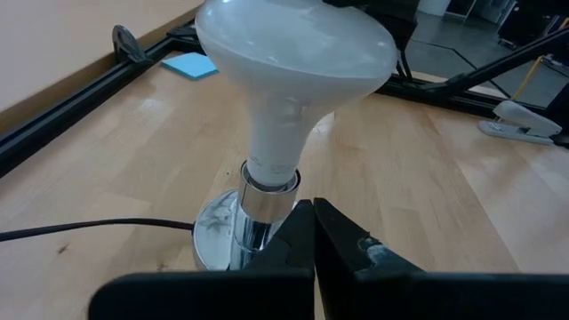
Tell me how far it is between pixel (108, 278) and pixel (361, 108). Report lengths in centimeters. 40.1
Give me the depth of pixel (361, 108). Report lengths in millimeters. 467
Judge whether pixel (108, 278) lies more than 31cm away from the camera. no
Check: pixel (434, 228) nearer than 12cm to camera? no
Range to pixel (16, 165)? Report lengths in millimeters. 252
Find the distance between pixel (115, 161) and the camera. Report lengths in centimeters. 27.9
